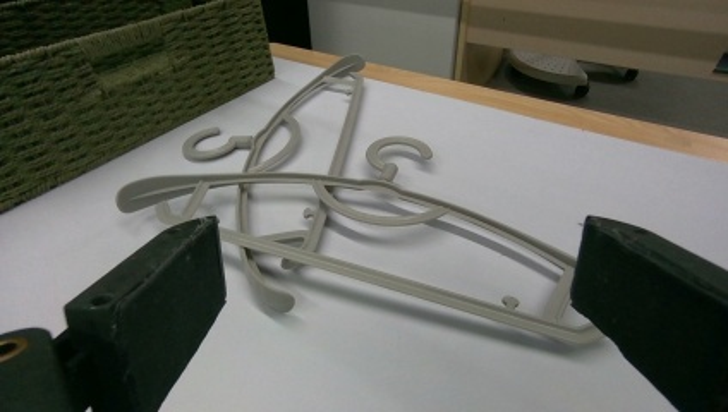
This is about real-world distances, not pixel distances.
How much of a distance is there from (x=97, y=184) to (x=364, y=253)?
0.965 feet

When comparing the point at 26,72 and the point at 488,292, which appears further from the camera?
the point at 26,72

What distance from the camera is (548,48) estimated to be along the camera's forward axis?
1.303m

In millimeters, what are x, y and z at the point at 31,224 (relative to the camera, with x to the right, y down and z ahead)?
(-303, 16, 338)

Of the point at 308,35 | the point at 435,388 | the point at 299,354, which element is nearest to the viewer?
the point at 435,388

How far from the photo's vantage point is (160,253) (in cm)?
7.3

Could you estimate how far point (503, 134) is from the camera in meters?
0.408

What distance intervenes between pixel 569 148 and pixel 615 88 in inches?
65.75

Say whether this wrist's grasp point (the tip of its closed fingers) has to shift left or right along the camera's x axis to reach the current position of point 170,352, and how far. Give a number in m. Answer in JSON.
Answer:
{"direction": "left", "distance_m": 0.046}

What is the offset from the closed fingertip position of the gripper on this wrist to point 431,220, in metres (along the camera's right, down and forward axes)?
(0.050, 0.003, 0.204)

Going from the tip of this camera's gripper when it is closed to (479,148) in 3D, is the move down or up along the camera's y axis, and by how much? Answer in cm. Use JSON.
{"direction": "up", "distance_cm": 7.0}

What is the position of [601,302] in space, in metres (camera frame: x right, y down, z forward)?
(0.055, 0.022, 0.084)

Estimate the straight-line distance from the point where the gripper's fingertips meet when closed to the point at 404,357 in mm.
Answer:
145

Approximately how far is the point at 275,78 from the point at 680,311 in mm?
564

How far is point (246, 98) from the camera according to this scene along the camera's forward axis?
20.01 inches

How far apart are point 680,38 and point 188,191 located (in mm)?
1417

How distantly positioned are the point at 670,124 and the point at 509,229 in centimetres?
160.2

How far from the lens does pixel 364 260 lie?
28.9 cm

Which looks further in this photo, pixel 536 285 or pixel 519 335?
pixel 536 285

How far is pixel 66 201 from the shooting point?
362 mm

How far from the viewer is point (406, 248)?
0.969 feet

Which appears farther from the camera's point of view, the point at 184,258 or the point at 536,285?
the point at 536,285

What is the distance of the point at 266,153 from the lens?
0.404 m

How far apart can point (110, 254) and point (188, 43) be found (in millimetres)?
266

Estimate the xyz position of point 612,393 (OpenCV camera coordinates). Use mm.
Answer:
(140, 105, 207)

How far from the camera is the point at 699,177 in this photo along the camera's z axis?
340mm

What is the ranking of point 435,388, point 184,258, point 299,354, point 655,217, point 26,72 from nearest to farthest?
point 184,258 → point 435,388 → point 299,354 → point 655,217 → point 26,72
